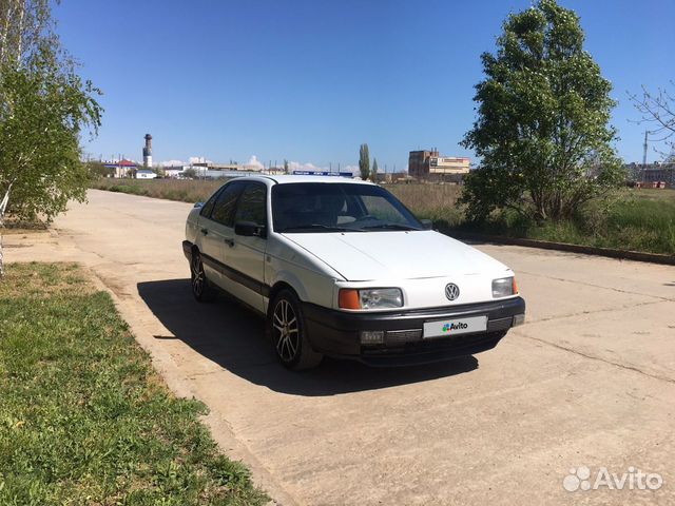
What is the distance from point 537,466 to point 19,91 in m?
7.02

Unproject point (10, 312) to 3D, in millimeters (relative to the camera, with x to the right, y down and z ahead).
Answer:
(-3284, 598, 5688)

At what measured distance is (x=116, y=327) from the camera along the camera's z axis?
535 cm

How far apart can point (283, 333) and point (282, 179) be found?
5.82 feet

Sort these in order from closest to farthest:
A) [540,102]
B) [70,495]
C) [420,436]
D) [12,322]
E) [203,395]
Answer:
[70,495] → [420,436] → [203,395] → [12,322] → [540,102]

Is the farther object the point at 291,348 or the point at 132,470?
the point at 291,348

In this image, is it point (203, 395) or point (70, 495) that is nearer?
point (70, 495)

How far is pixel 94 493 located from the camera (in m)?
2.65

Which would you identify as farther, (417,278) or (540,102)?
(540,102)

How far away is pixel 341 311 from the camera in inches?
156

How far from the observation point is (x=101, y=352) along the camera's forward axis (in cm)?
456

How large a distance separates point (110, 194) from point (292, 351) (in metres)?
44.7

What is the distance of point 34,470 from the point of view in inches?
110

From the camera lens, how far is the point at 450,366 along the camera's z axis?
486cm

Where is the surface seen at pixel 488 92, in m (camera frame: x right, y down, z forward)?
(3.85, -4.09, 14.43)

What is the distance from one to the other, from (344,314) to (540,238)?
437 inches

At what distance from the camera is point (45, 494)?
2.59 m

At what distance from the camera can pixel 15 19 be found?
1354 centimetres

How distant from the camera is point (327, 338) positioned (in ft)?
13.3

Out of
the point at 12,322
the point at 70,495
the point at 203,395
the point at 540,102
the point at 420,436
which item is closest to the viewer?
the point at 70,495

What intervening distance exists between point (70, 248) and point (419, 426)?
412 inches

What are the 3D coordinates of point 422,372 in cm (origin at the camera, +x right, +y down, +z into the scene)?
(70, 99, 468)

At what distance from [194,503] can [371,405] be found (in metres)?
1.67
